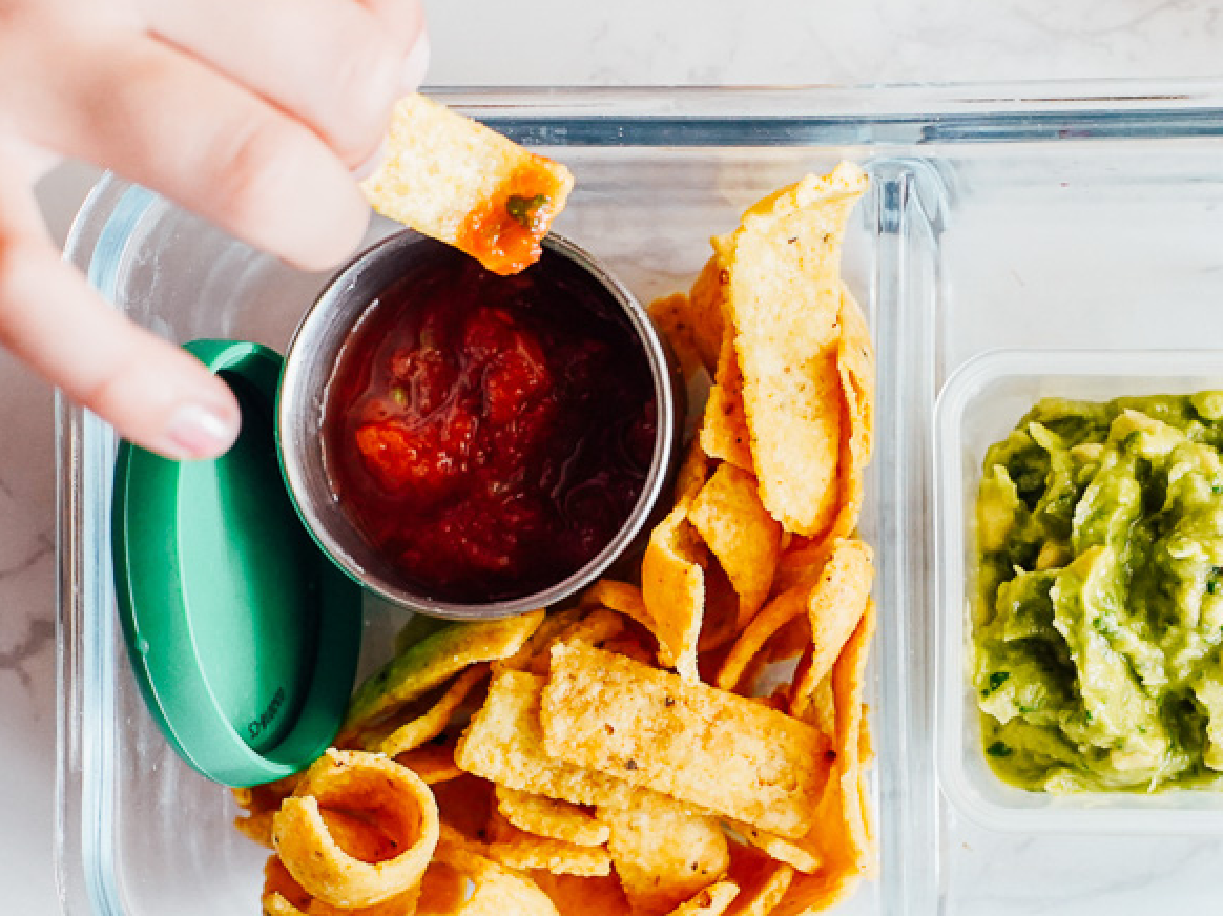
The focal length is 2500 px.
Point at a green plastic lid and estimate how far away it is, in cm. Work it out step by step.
Location: (234, 593)
Endpoints: (194, 341), (259, 780)
Size in the image = sqrt((259 - 194)**2 + (780 - 341)**2) = 444 px
True size ~ 6.7 cm
Distance = focal length * true size / size in the image = 2500 * 6.7 / 444 = 37.7 cm
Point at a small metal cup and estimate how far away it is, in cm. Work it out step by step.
Location: (314, 387)
Endpoints: (278, 402), (673, 463)
Size in the image = sqrt((673 - 278)**2 + (463 - 402)**2) = 400 px
True size ~ 6.0 cm
Distance = focal length * true size / size in the image = 2500 * 6.0 / 400 = 37.5 cm
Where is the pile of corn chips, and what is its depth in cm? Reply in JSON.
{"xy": [639, 681], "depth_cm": 36.9}
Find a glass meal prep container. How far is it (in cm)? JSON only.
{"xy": [965, 856], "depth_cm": 40.3}
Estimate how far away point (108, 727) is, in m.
0.391
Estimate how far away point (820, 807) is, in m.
0.368
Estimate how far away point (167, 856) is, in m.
0.397
